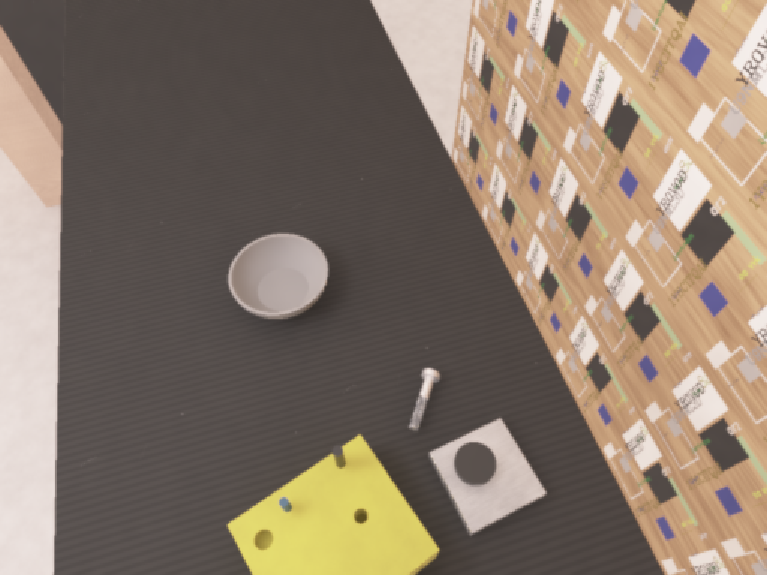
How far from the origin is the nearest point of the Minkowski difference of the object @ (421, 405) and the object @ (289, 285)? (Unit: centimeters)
14.1 centimetres
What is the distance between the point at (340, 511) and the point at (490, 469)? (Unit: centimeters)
14.7 centimetres
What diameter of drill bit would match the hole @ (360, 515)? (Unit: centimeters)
1.3 centimetres
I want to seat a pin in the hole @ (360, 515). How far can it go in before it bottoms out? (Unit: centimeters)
2.4 centimetres
